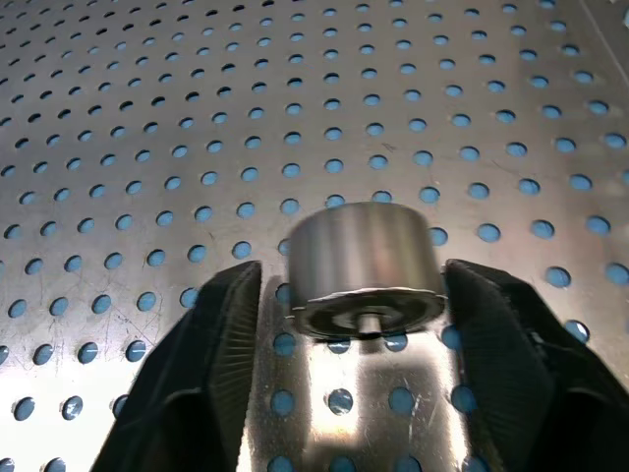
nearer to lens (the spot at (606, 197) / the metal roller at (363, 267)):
The metal roller at (363, 267).
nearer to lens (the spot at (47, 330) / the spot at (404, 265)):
The spot at (404, 265).
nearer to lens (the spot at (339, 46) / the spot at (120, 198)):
The spot at (120, 198).
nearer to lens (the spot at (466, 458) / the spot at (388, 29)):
The spot at (466, 458).
